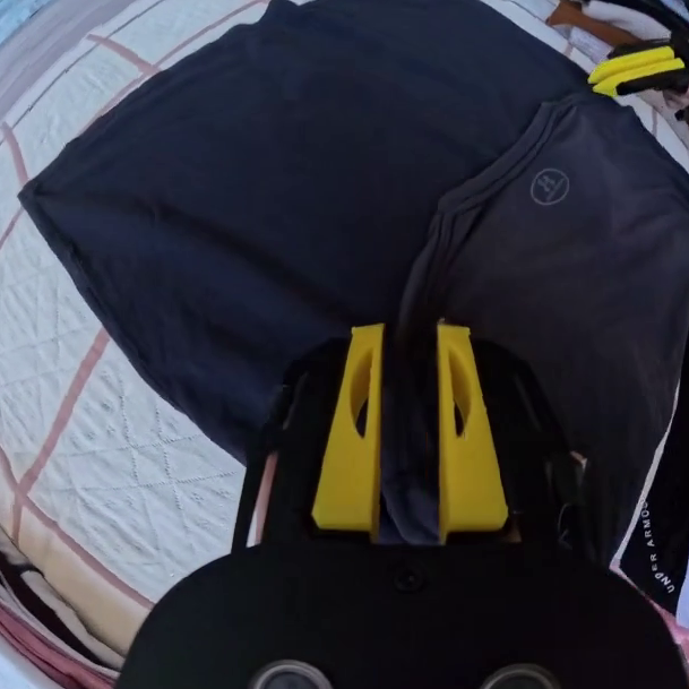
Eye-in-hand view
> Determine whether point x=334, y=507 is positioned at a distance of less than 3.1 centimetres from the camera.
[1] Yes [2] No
2
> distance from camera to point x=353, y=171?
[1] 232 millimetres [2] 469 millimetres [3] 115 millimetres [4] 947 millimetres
1
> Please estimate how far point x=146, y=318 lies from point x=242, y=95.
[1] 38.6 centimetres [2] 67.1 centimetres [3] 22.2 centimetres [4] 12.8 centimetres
3
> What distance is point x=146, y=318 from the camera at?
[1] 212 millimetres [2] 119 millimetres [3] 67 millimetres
1
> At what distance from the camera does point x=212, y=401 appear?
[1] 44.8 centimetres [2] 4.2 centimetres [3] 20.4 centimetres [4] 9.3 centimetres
3
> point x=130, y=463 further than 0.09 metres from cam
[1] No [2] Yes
2
